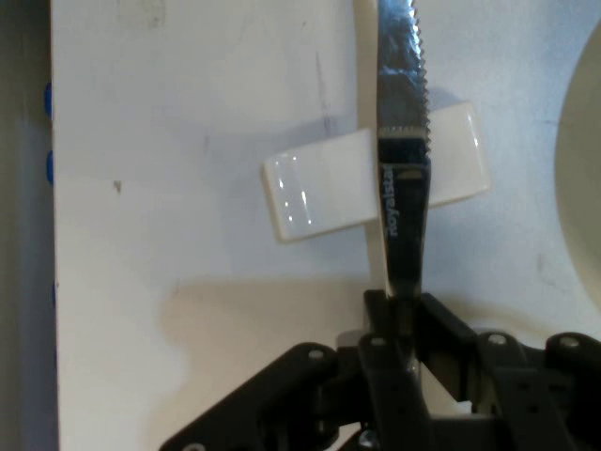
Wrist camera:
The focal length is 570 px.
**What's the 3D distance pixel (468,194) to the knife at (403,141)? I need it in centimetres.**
3.3

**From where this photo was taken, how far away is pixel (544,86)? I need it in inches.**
7.7

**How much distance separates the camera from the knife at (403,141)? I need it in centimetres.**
17.3

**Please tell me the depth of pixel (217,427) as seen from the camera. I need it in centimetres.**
10.6

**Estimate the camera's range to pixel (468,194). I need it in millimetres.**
188

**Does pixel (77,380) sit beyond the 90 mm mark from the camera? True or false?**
True.

